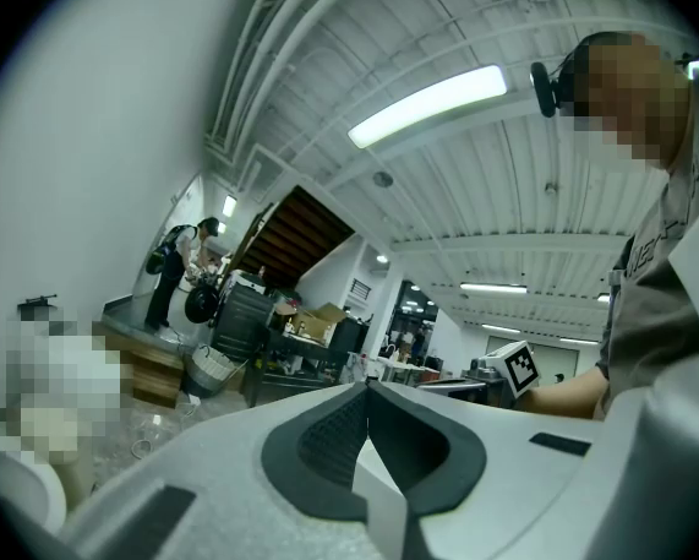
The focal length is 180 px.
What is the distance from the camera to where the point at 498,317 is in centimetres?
446.2

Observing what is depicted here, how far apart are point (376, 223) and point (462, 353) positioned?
537.4 centimetres

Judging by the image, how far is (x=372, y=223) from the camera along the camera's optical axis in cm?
295.1

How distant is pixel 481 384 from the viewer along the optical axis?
0.199m

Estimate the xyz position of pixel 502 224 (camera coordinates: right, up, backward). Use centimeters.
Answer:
(189.9, 72.1, -187.1)

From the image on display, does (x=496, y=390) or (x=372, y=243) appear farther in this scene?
(x=372, y=243)

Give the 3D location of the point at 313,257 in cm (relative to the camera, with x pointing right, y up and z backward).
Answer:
(-72.0, 45.0, -373.7)

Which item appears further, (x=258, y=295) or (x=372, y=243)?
(x=372, y=243)

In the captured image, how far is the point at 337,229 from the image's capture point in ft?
10.696

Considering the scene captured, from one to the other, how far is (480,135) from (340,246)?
9.309 ft

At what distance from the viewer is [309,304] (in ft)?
11.529

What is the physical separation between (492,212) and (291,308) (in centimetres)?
275.1

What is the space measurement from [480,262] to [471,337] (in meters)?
3.964

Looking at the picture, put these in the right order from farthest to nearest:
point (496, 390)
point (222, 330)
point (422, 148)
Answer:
point (222, 330) → point (422, 148) → point (496, 390)

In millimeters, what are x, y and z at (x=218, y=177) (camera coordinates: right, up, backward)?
(-2326, 1845, -2725)

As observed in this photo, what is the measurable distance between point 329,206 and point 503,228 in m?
2.389

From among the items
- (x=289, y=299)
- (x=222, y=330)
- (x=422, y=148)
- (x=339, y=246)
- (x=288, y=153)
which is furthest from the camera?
(x=339, y=246)

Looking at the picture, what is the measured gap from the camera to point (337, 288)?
312.5cm

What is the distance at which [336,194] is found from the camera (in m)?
2.545

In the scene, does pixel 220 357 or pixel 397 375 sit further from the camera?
pixel 397 375

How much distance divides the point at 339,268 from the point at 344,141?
202.3 cm

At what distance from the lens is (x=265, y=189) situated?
297.8 cm

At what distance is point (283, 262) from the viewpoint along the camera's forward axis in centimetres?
376.8
